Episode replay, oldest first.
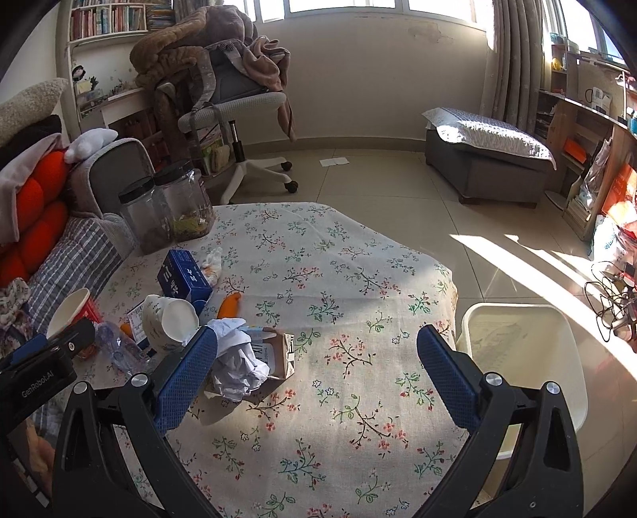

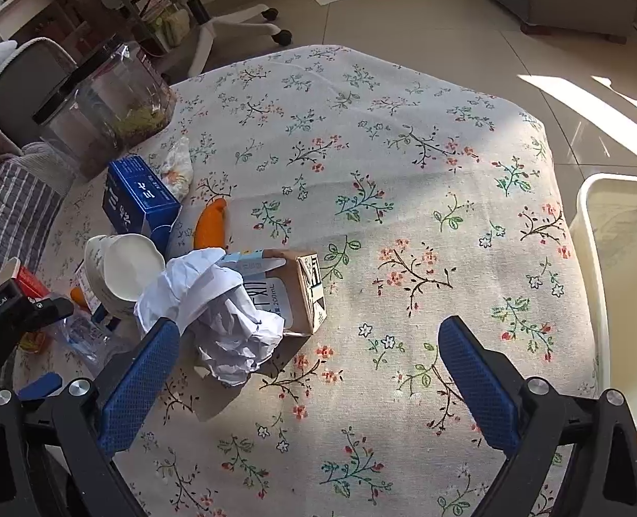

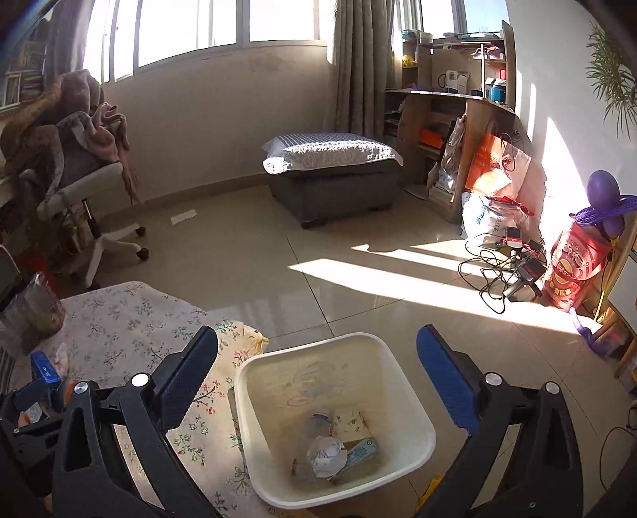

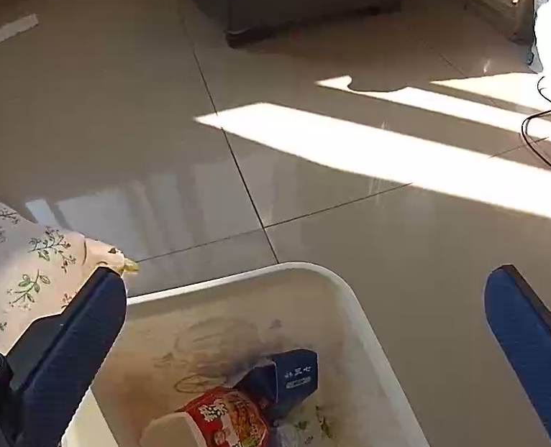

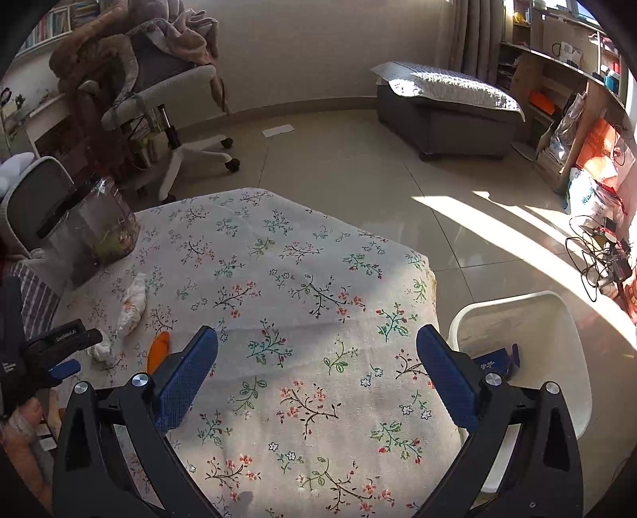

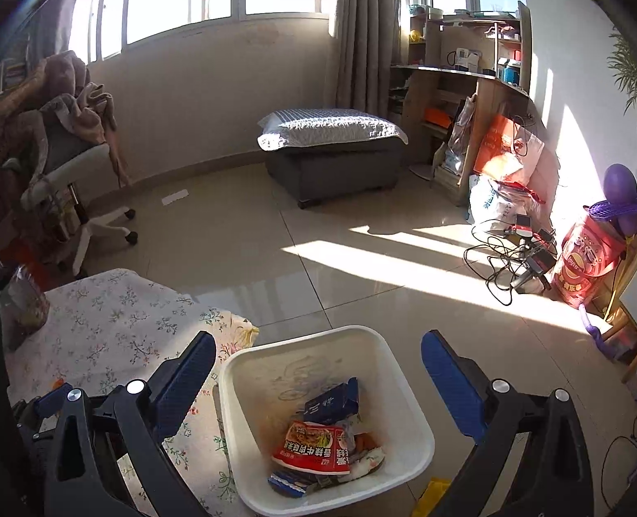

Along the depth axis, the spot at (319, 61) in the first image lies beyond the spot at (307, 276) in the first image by 90 centimetres.
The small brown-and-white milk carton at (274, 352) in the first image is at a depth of 24 centimetres.
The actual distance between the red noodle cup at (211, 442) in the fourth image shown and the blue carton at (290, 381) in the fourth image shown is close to 10 centimetres.
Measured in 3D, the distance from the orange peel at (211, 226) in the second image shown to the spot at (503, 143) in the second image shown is 27 centimetres.
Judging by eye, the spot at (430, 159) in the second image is 25 centimetres from the camera.
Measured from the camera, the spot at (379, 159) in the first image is 144 centimetres away.
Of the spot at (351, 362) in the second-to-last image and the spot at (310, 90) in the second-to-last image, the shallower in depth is the spot at (351, 362) in the second-to-last image.
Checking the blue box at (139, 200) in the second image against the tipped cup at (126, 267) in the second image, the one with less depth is the tipped cup.
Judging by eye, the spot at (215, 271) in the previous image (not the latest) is 30 centimetres from the camera.
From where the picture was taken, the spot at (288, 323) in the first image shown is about 31 centimetres away.
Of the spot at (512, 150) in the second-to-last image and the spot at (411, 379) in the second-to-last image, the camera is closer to the spot at (411, 379) in the second-to-last image.
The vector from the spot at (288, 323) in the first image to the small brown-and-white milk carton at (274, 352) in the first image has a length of 7 centimetres.
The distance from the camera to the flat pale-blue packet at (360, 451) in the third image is 35 centimetres.
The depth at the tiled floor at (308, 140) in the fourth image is 81 centimetres.
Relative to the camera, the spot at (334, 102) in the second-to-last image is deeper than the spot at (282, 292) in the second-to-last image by 111 centimetres.
